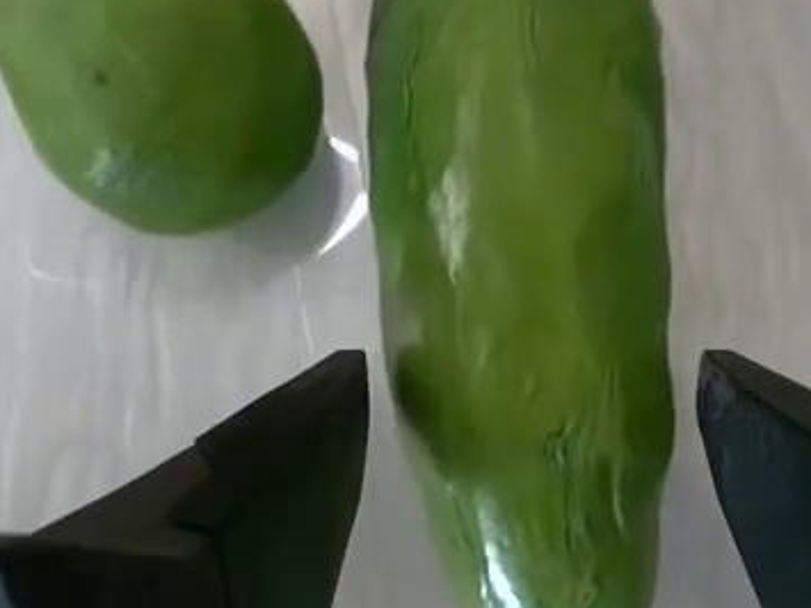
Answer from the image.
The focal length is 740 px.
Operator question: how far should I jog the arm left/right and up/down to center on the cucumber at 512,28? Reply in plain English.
Lining the jaws up with the cucumber at 512,28 requires a translation of 0.6 cm left and 5.1 cm up.
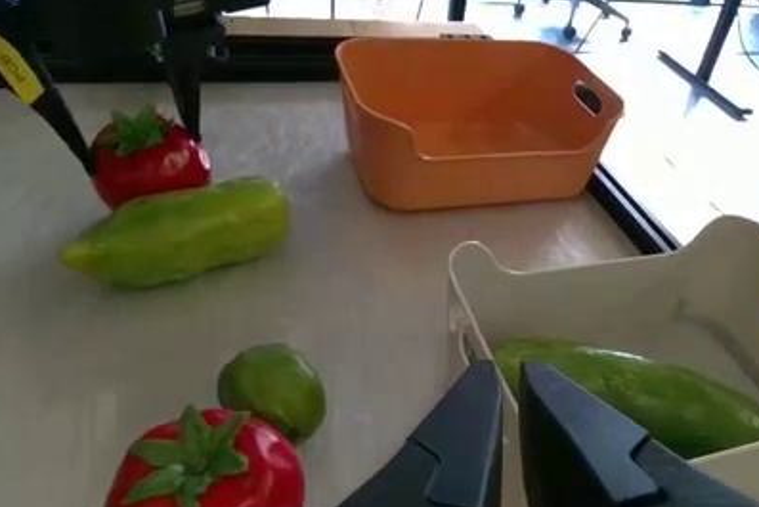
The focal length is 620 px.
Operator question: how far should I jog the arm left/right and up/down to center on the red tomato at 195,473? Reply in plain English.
Lining the jaws up with the red tomato at 195,473 requires a translation of 10.1 cm left and 7.9 cm down.
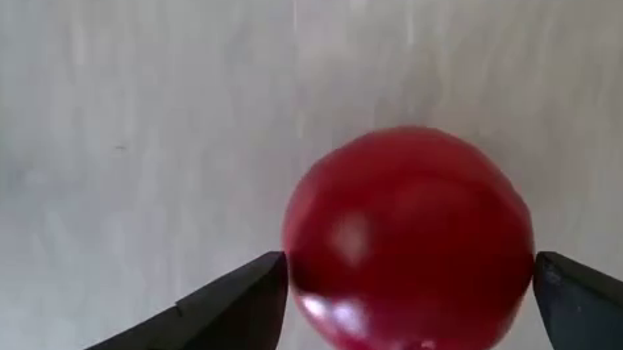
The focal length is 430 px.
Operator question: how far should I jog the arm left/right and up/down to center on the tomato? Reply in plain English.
Lining the jaws up with the tomato requires a translation of 0.3 cm left and 1.7 cm up.
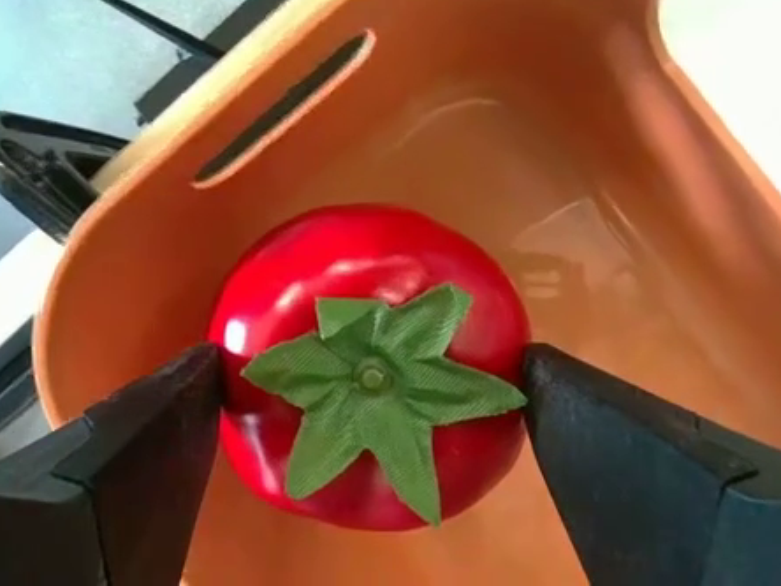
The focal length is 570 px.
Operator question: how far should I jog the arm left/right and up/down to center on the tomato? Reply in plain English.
Lining the jaws up with the tomato requires a translation of 0.3 cm left and 1.6 cm up.
